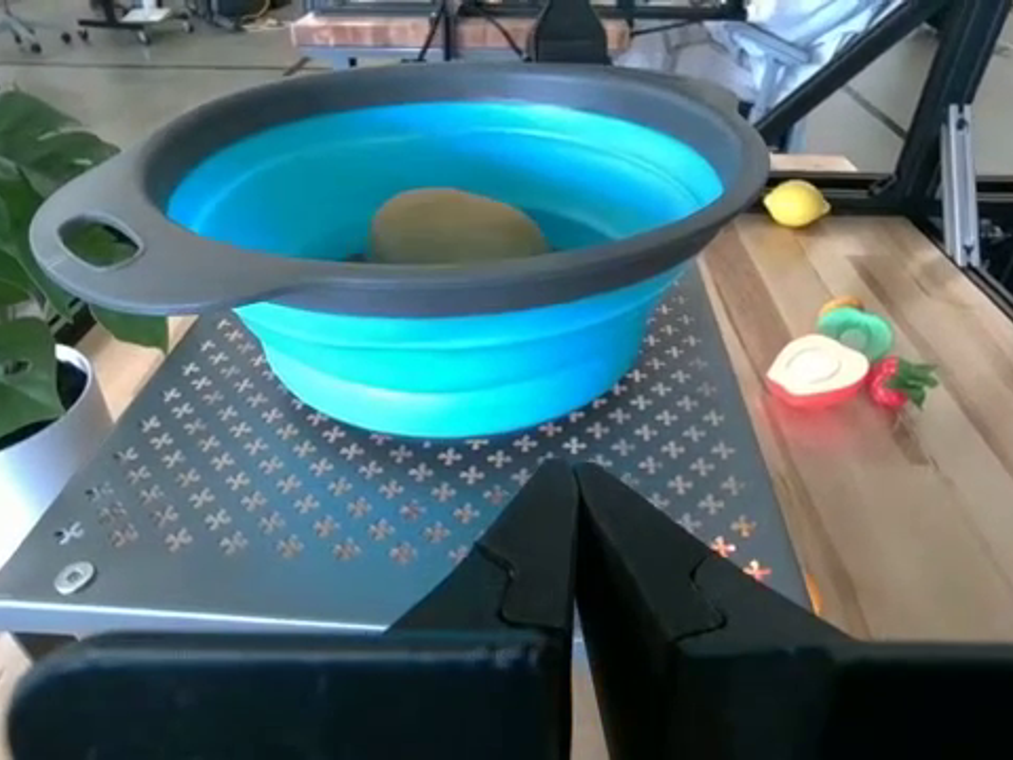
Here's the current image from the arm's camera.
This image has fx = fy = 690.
Operator: In the sentence 'the fruit near (819, 370) is ___ than the blue bowl near (440, 351)', which word makes the sentence false, bigger or smaller? Format: JSON
Robot: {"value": "bigger"}
Operator: Which would use up less space in a suitcase: the fruit near (819, 370) or the blue bowl near (440, 351)? Format: JSON
Robot: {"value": "the fruit"}
